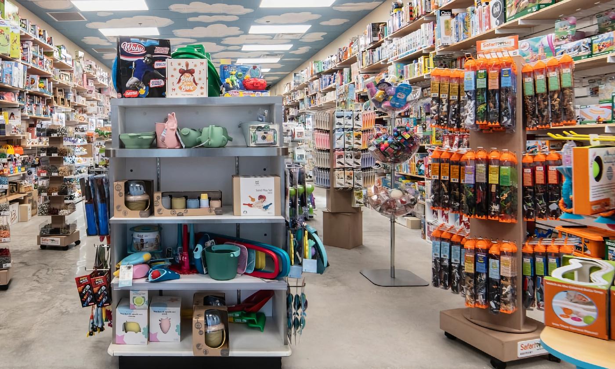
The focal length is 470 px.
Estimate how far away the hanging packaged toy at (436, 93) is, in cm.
286.5
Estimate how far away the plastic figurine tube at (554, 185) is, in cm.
252.0
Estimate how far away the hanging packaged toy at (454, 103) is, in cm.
279.5
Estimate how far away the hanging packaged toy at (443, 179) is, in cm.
281.1
